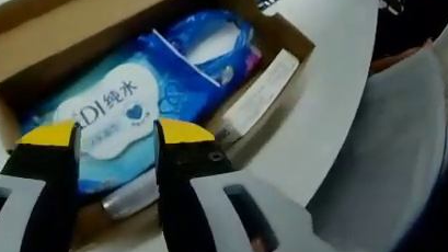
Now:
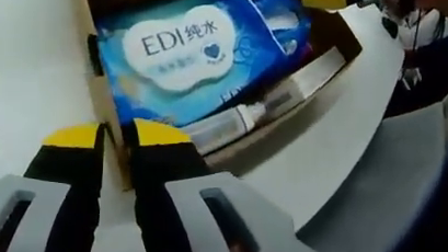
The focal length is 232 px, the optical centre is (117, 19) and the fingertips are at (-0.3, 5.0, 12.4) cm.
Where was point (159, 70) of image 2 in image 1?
[90, 143]
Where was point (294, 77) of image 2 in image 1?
[231, 111]
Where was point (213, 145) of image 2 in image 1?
[149, 200]
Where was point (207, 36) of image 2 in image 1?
[127, 99]
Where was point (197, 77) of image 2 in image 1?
[126, 141]
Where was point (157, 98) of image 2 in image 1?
[95, 166]
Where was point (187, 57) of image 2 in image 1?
[111, 125]
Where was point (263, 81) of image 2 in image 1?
[199, 121]
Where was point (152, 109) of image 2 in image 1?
[92, 178]
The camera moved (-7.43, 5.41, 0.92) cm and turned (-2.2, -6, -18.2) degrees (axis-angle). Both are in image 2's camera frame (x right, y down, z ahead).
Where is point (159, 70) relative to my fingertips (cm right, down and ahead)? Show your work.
Same point in image 1: (90, 143)
Lens distortion: too large to triangulate
Depth ≈ 18.7 cm
Right of the camera ≈ 3.5 cm
Down from the camera ≈ 4.3 cm
Offset = (right, down, depth) - fingertips = (3.5, 4.3, 18.7) - (-0.3, 5.0, 12.4) = (3.8, -0.7, 6.3) cm
If I closed now, would that point be between the fingertips? no
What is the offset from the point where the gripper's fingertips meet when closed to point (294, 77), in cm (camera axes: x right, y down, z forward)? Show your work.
Same point in image 1: (231, 111)
Lens distortion: too large to triangulate
Depth ≈ 15.6 cm
Right of the camera ≈ 15.6 cm
Down from the camera ≈ 5.1 cm
Offset = (right, down, depth) - fingertips = (15.6, 5.1, 15.6) - (-0.3, 5.0, 12.4) = (15.9, 0.1, 3.2) cm
If I closed now, would that point be between the fingertips? no
